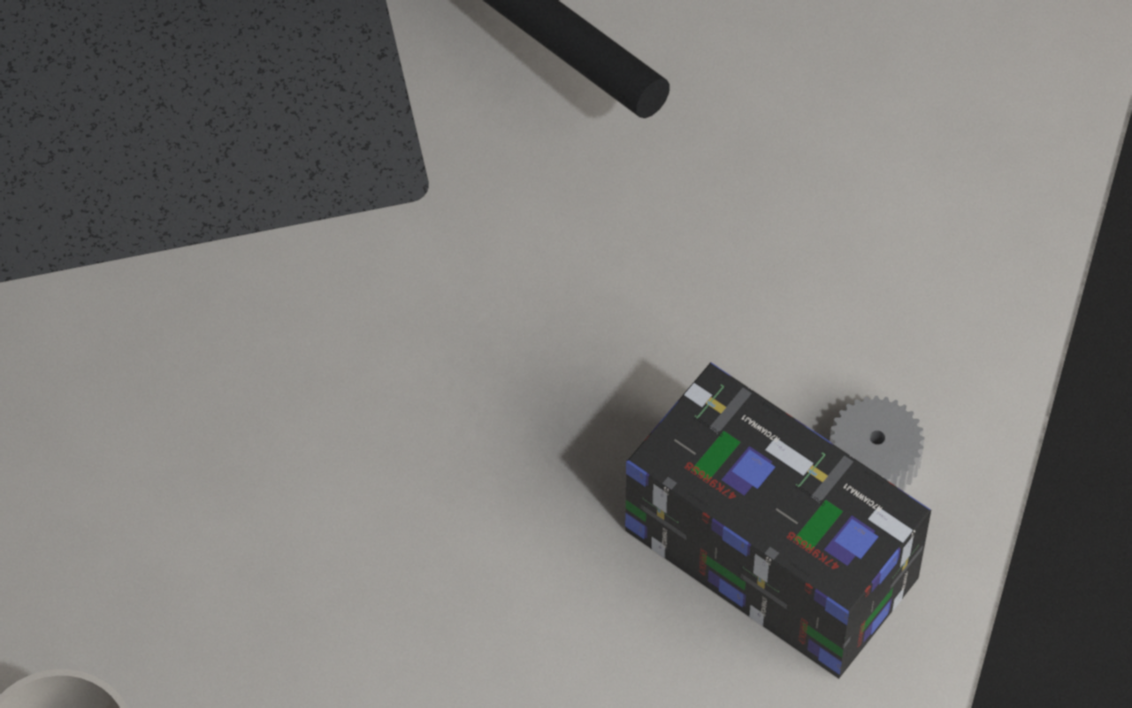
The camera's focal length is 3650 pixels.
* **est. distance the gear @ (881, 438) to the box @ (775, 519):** 0.11 m
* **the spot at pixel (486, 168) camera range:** 1.77 m
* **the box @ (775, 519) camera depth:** 1.60 m
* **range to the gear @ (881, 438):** 1.68 m
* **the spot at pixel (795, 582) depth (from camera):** 1.59 m
